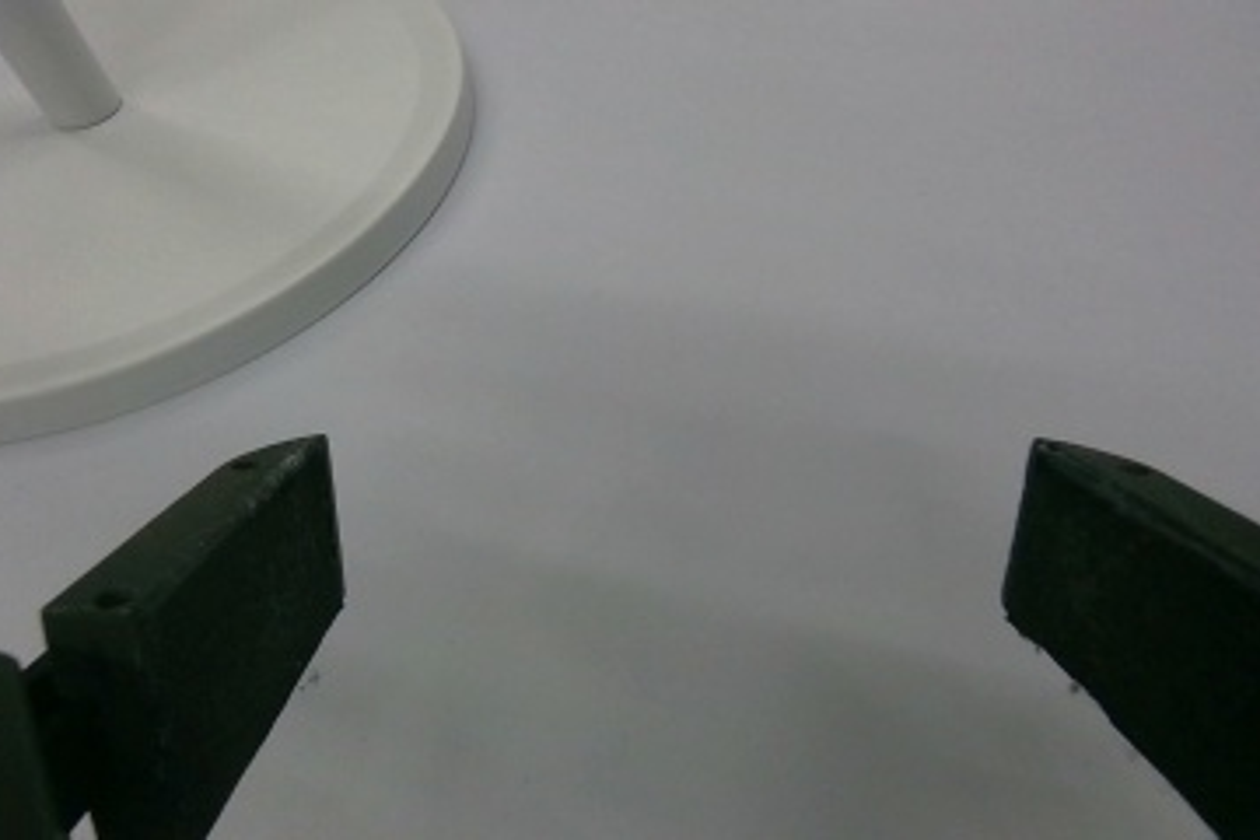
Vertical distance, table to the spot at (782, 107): 0.0 cm
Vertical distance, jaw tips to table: 2.5 cm
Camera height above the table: 12.1 cm
